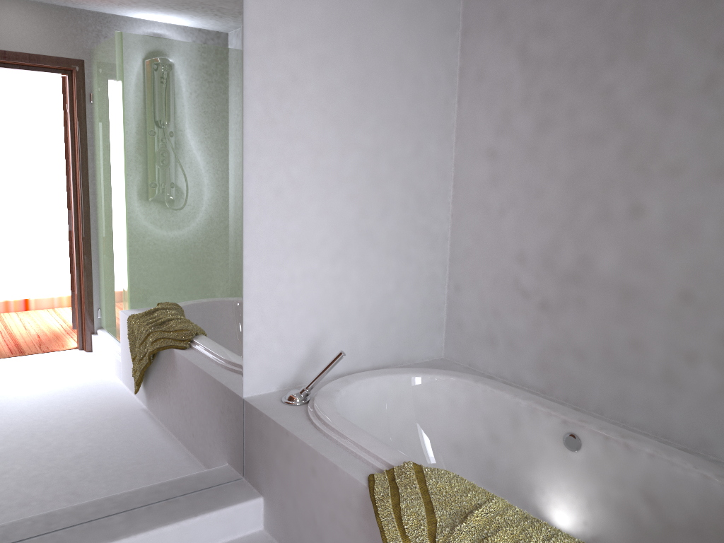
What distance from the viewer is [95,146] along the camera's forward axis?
6.40ft

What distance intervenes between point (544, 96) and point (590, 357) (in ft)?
3.34

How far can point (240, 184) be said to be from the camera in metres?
2.25

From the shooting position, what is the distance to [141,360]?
7.00ft

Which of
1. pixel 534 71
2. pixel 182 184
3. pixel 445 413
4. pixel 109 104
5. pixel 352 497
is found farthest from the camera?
pixel 445 413

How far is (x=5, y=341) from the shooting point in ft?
6.18

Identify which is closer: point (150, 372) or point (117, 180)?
point (117, 180)

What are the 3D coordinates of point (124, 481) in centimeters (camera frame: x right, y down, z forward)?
(-82, 72, 216)

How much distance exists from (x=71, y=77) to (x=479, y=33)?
65.2 inches

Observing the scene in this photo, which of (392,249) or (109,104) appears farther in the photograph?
(392,249)

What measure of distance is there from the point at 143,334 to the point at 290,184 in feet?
2.53

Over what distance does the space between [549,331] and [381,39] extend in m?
1.35

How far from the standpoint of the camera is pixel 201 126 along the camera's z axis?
2138mm

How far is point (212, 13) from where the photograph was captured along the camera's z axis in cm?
211

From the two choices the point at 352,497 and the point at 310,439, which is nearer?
the point at 352,497

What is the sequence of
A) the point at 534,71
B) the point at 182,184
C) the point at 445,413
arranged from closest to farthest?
the point at 182,184 < the point at 534,71 < the point at 445,413

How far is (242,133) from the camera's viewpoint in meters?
2.23

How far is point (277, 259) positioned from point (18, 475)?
3.64ft

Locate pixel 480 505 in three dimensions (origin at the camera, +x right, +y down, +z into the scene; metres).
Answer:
(0.29, 0.58, 1.56)

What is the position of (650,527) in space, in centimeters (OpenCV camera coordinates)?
(91, 81, 197)

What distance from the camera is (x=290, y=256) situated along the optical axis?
244 centimetres

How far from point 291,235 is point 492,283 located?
91cm

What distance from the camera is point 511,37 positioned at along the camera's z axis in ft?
8.37
